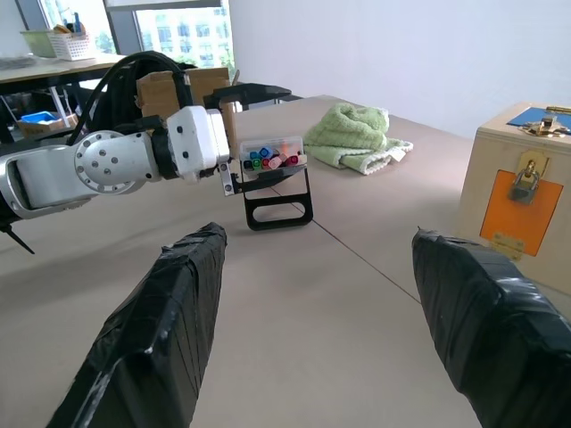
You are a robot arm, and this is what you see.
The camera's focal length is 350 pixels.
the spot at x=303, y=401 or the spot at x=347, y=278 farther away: The spot at x=347, y=278
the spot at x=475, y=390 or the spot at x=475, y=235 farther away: The spot at x=475, y=235
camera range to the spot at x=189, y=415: 2.7 inches
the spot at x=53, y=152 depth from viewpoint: 11.6 inches
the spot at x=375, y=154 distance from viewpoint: 19.6 inches
